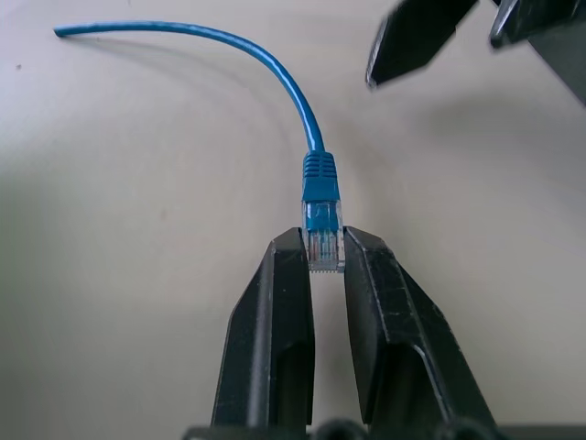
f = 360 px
**Question:** What's the distance from my viewpoint to the spot at pixel <374, 264>? Reply in plain English.
**Answer:** Roughly 7.4 centimetres.

**Question:** Is the spot at pixel <293, 301> farther from the camera than the spot at pixel <168, 137>, or is it the other way around? Reply in plain English.
**Answer:** The spot at pixel <168, 137> is farther.

**Question:** camera to the spot at pixel <413, 27> distance pls
Reply in plain English.
**Answer:** 13.8 centimetres, roughly.

**Question:** Which of the spot at pixel <168, 249> and the spot at pixel <267, 154> is the camera farther from? Reply in plain English.
**Answer:** It would be the spot at pixel <267, 154>.

**Question:** What's the depth to the spot at pixel <143, 84>? Reply in plain English.
**Answer:** Close to 16.5 centimetres.

**Question:** need distance the spot at pixel <374, 264> to the spot at pixel <267, 154>
Reply in plain English.
**Answer:** Roughly 8.1 centimetres.

